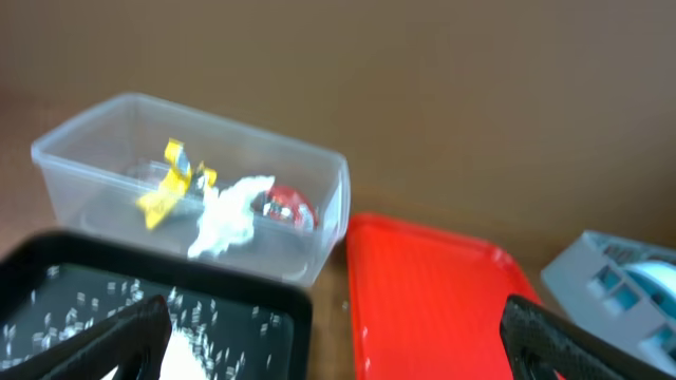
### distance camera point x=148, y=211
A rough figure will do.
about 34 centimeters

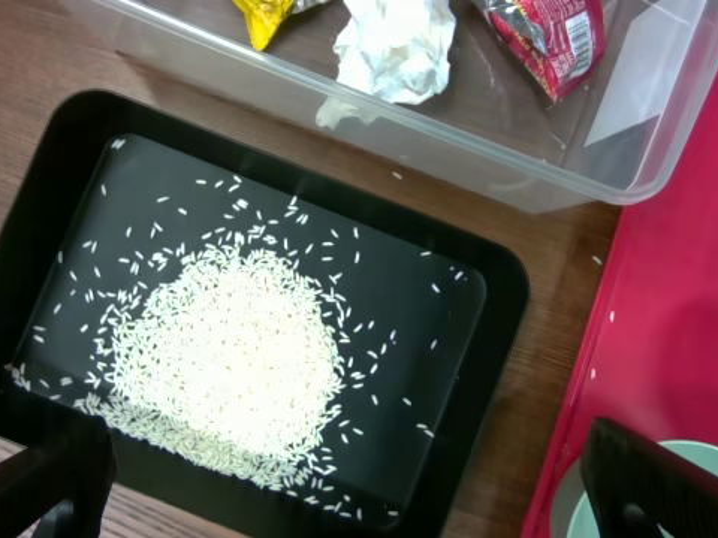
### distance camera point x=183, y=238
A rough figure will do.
about 28 centimeters

